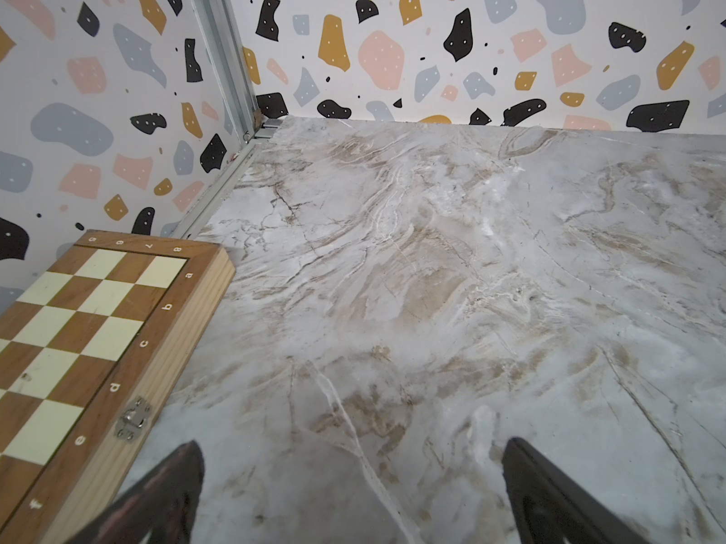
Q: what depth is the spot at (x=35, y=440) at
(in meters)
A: 0.144 meters
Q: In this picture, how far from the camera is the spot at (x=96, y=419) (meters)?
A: 0.151 meters
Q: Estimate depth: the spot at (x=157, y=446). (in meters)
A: 0.167 meters
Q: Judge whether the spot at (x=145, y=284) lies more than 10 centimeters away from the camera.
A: yes
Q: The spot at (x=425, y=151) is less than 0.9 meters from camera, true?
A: yes
